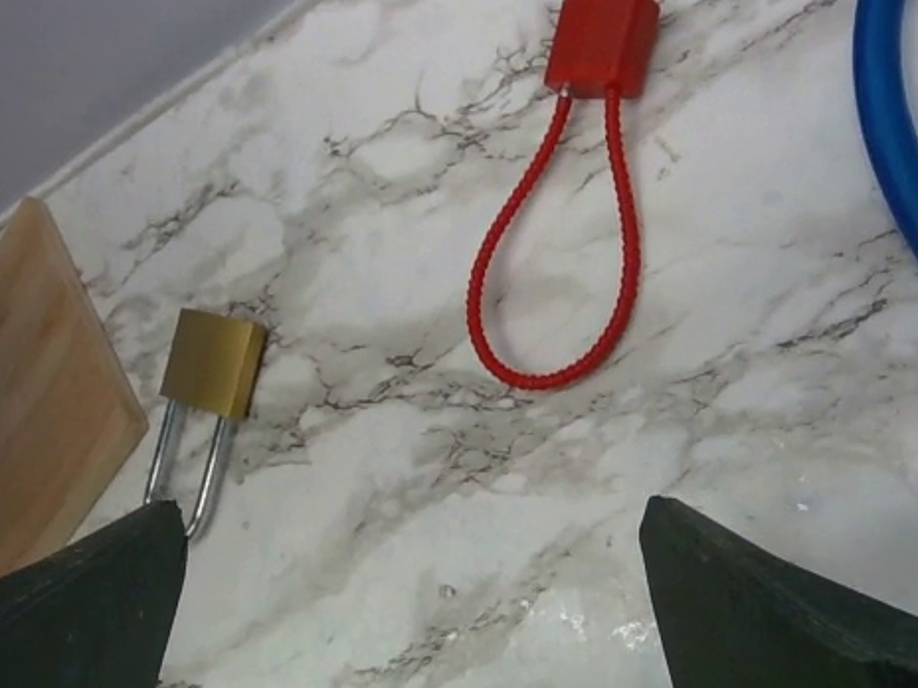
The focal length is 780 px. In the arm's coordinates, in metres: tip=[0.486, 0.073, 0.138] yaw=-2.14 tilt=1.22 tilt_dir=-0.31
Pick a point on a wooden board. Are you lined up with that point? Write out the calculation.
Wooden board: at (28, 412)
Where the gripper would land, going straight down: (649, 557)
Error right in the image ≈ -0.366 m
Error up in the image ≈ 0.106 m
Image right, in the arm's axes = (cos(yaw), sin(yaw)) = (cos(-2.14), sin(-2.14)) = (-0.539, -0.842)
Image up, in the arm's axes = (-sin(yaw), cos(yaw)) = (0.842, -0.539)
Move = error right × image right + error up × image up = -0.366 × (-0.539, -0.842) + 0.106 × (0.842, -0.539) = (0.287, 0.251) m
New position = tip + move = (0.486, 0.073) + (0.287, 0.251) = (0.773, 0.324) m
Length of the move = √(0.287² + 0.251²) = 0.381 m
Lined up (within 0.02 m)? 0.381 ≥ 0.02, so no
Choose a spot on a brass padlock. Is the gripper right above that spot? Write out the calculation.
Brass padlock: at (216, 350)
Where the gripper would land, going straight down: (649, 557)
Error right in the image ≈ -0.192 m
Error up in the image ≈ 0.106 m
Image right, in the arm's axes = (cos(yaw), sin(yaw)) = (cos(-2.14), sin(-2.14)) = (-0.539, -0.842)
Image up, in the arm's axes = (-sin(yaw), cos(yaw)) = (0.842, -0.539)
Move = error right × image right + error up × image up = -0.192 × (-0.539, -0.842) + 0.106 × (0.842, -0.539) = (0.193, 0.105) m
New position = tip + move = (0.486, 0.073) + (0.193, 0.105) = (0.679, 0.178) m
Length of the move = √(0.193² + 0.105²) = 0.220 m
Lined up (within 0.02 m)? 0.220 ≥ 0.02, so no
